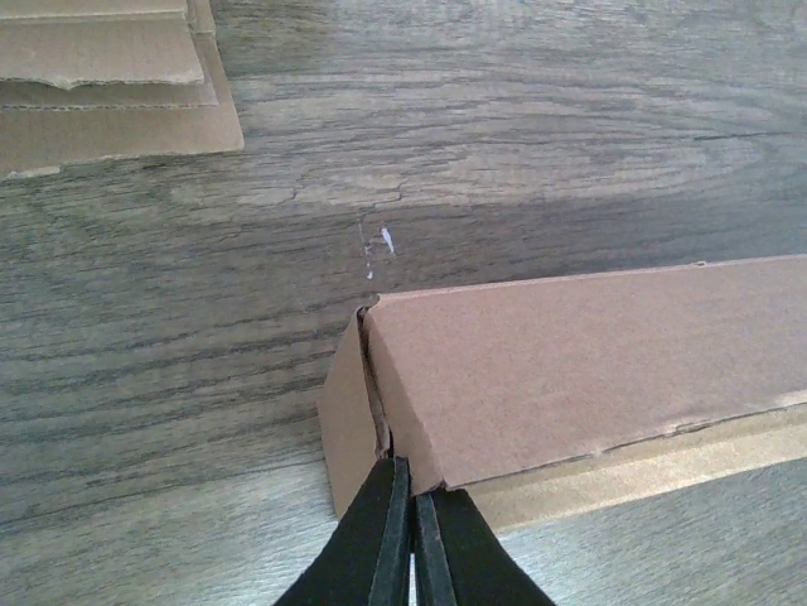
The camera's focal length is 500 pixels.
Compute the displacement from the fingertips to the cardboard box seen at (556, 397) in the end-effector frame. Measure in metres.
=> right by 0.03 / up by 0.02 / forward by 0.00
